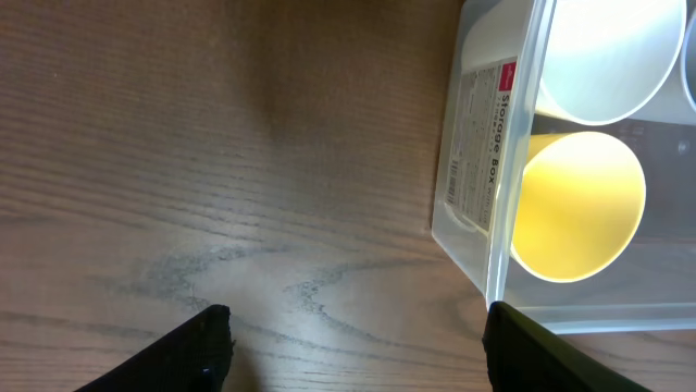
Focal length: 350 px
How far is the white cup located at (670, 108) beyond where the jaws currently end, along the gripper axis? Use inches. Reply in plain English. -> 7.9 inches or so.
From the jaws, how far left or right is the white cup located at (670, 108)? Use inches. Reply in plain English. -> Looks like 9.7 inches right.
